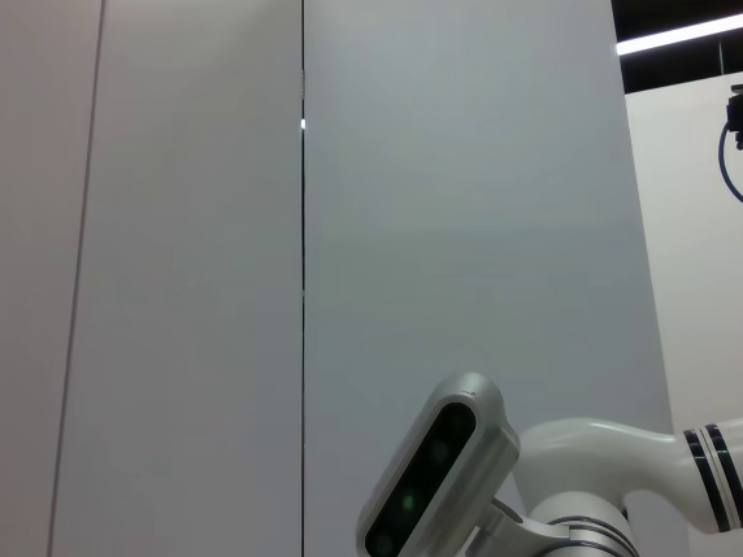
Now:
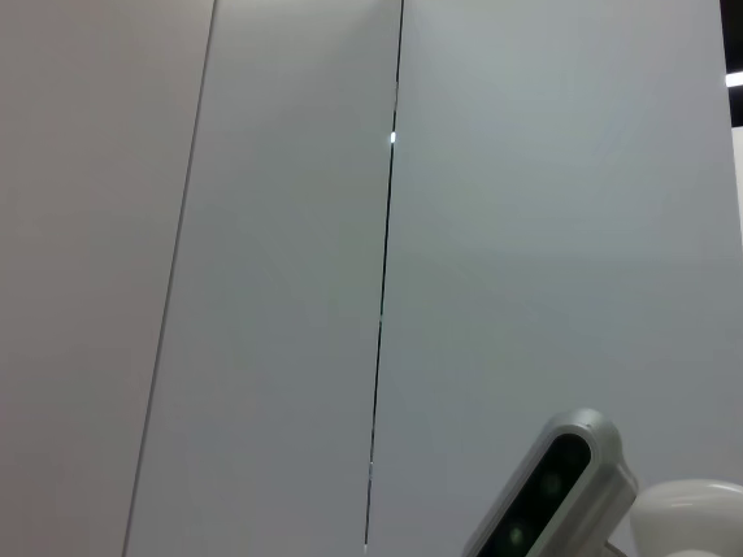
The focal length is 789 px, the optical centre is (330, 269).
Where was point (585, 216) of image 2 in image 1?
[492, 190]
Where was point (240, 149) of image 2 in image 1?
[142, 145]
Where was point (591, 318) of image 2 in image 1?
[504, 289]
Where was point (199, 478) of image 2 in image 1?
[122, 479]
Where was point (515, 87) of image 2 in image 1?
[417, 69]
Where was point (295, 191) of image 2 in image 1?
[204, 184]
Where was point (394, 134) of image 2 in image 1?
[303, 120]
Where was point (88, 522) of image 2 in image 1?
[6, 533]
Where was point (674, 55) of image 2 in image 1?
[566, 29]
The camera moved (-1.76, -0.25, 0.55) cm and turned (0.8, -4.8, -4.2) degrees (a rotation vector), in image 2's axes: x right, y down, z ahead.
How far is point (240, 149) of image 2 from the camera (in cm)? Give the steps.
Same point in image 1: (142, 145)
Lens distortion: small
Corrected for the turn = (142, 145) rotated by (-0.8, 4.8, 4.2) degrees = (220, 147)
Parallax in x = 220 − 240 = -20 px
Pixels from centre = 220 − 330 = -110 px
Depth = (focal length × move right − pixels from centre × move ahead) ÷ parallax = (789 × (-1.76) − (-110) × 0.55) ÷ (-20) = (-1388.64 − (-60.5)) ÷ (-20) = -1328.14 ÷ (-20) = 66.4 cm
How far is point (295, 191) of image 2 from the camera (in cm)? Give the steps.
Same point in image 1: (204, 184)
Lens distortion: small
Corrected for the turn = (204, 184) rotated by (-0.8, 4.8, 4.2) degrees = (277, 189)
Parallax in x = 277 − 295 = -18 px
Pixels from centre = 277 − 330 = -53 px
Depth = (focal length × move right − pixels from centre × move ahead) ÷ parallax = (789 × (-1.76) − (-53) × 0.55) ÷ (-18) = (-1388.64 − (-29.15)) ÷ (-18) = -1359.49 ÷ (-18) = 75.5 cm
